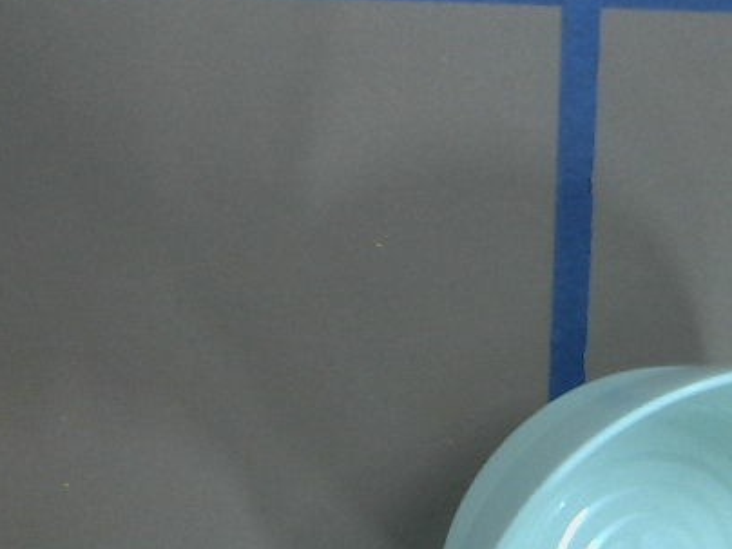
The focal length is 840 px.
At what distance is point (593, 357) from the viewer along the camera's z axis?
0.213 metres

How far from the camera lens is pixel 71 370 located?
7.66 inches

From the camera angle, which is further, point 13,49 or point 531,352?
point 531,352

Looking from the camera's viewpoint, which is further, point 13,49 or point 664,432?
point 664,432

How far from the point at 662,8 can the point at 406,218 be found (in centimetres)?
8.1

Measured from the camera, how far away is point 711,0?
0.203 metres

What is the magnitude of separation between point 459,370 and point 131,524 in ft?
0.282

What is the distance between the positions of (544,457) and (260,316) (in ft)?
0.237

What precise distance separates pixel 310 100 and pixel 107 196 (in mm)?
50

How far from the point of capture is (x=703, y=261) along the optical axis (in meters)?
0.214

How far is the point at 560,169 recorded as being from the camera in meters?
0.204

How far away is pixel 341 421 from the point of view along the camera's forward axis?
0.676 feet

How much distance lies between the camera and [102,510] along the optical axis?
0.201 m

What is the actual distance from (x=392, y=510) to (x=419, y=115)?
97 mm

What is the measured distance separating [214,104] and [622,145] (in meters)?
0.099

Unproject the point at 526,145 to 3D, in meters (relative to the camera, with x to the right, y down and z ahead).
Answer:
(0.039, -0.031, 0.202)

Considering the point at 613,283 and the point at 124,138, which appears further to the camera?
the point at 613,283

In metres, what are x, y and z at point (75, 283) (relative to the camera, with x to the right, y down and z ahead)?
(-0.065, 0.002, 0.191)

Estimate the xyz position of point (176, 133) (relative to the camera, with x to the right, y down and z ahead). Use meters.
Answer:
(-0.043, -0.032, 0.189)

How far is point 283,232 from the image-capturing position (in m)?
0.196

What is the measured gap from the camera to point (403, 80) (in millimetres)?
195
